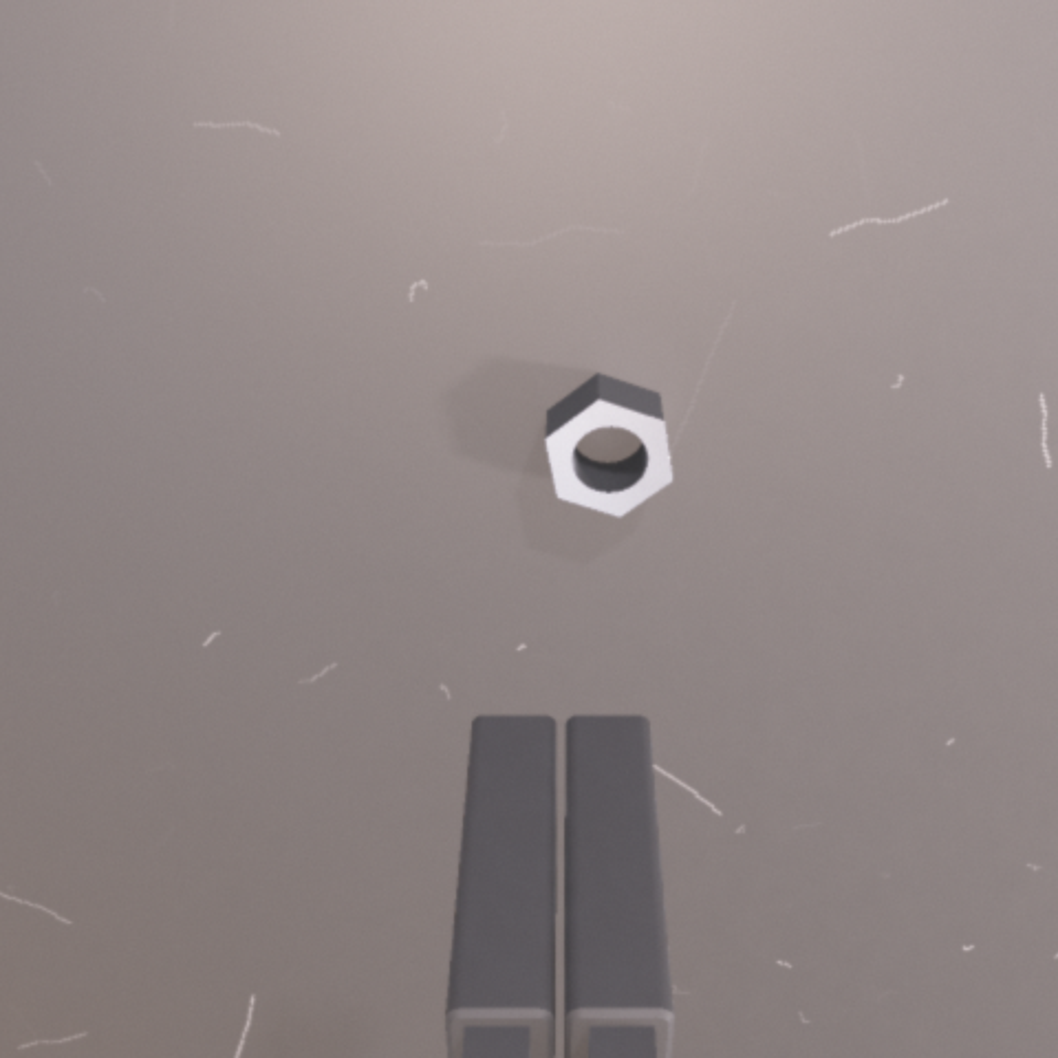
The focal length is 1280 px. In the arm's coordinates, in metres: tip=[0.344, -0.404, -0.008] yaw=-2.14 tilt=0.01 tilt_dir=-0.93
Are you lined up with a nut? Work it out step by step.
Nut: at (609, 477)
Where the gripper would land: (561, 440)
Gap right in the picture ≈ 0.009 m
Gap up in the picture ≈ -0.010 m
Picture right, in the arm's axes = (cos(yaw), sin(yaw)) = (cos(-2.14), sin(-2.14)) = (-0.539, -0.842)
Picture up, in the arm's axes = (-sin(yaw), cos(yaw)) = (0.842, -0.539)
Move = gap right × picture right + gap up × picture up = 0.009 × (-0.539, -0.842) + (-0.010) × (0.842, -0.539) = (-0.013, -0.002) m
Goal = tip + move = (0.344, -0.404) + (-0.013, -0.002) = (0.331, -0.406) m
Distance to move = √((-0.013)² + (-0.002)²) = 0.013 m
Lined up (within 0.02 m)? 0.013 < 0.02, so yes
